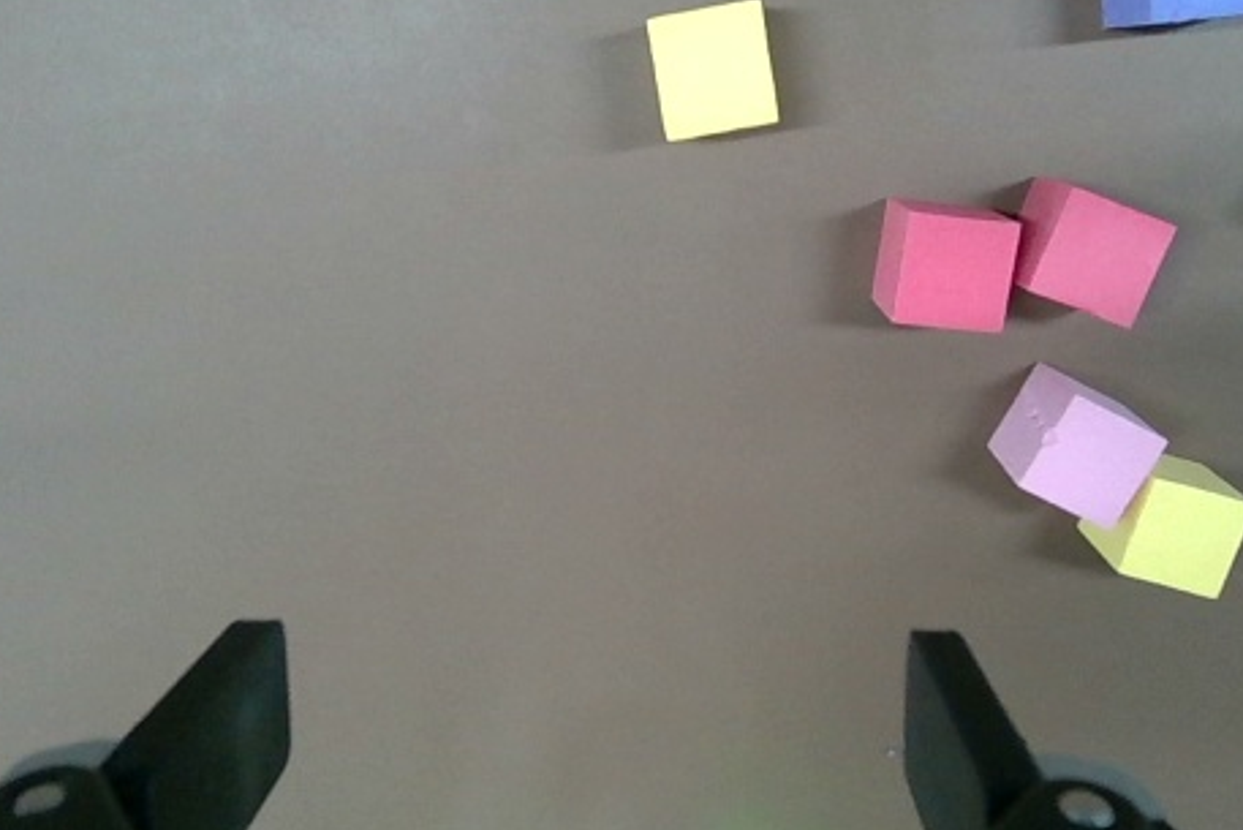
Q: To place a cup beside the yellow block near [713, 50] on the side away from the pale pink block near [1070, 444], should it go right or left of the yellow block near [713, 50] in the image?
A: Left.
Q: If a vertical crop line were drawn between the yellow block near [713, 50] and the red-pink block near [947, 259], which side, left or right, should you keep to retain the yellow block near [713, 50]?
A: Left.
Q: Suppose you stand behind the camera facing the same way. Which shoulder, right or left, is the red-pink block near [947, 259] closer to?
A: Right.
